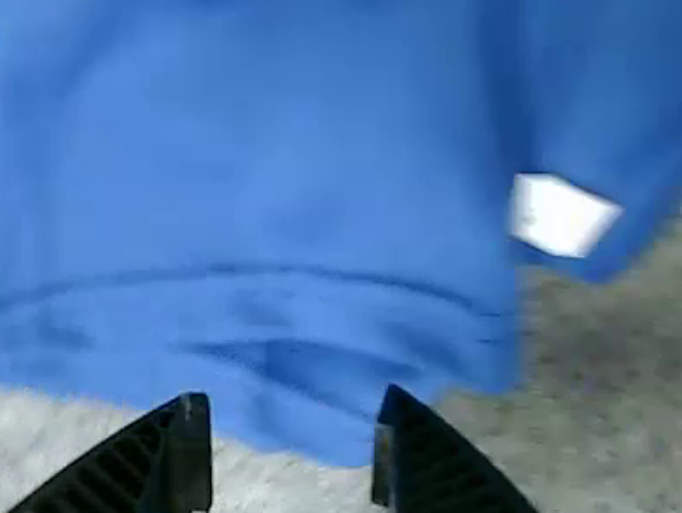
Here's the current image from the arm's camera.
| sensor-to-blue shirt distance | 19.8cm |
| lens-to-white tag distance | 19.7cm |
| the white tag width estimate | 1.7cm |
